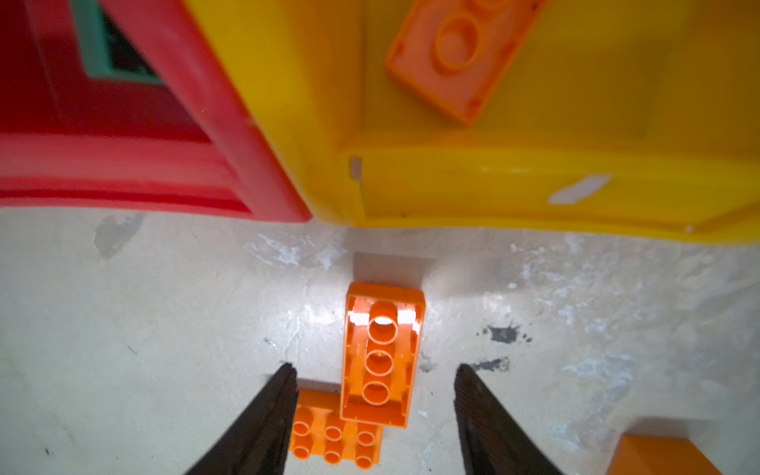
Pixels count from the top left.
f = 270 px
Considering the small orange lego located at (457, 42) and the long orange studded lego located at (384, 310), the object farther from the gripper's fingertips is the small orange lego.
Horizontal move in the image needed to bring the small orange lego located at (457, 42) to the yellow bin located at (605, 96): right.
The way the long orange studded lego located at (384, 310) must go, vertically in the frame, to land at the yellow bin located at (605, 96) is up.
